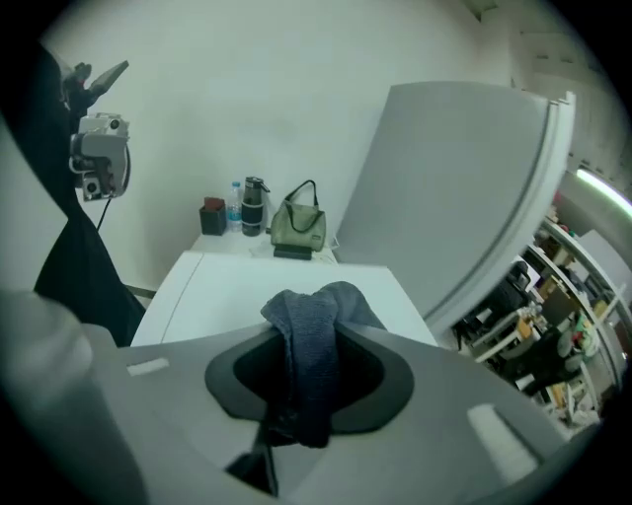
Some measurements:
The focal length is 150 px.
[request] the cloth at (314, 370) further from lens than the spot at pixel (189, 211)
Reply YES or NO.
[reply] NO.
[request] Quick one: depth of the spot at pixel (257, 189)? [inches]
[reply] 20.7 in.
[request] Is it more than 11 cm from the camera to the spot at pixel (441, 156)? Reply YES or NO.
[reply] YES.
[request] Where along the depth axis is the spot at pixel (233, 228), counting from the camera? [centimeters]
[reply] 60.9 cm.
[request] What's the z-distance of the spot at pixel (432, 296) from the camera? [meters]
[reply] 0.349 m.
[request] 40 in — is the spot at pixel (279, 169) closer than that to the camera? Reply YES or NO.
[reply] YES.
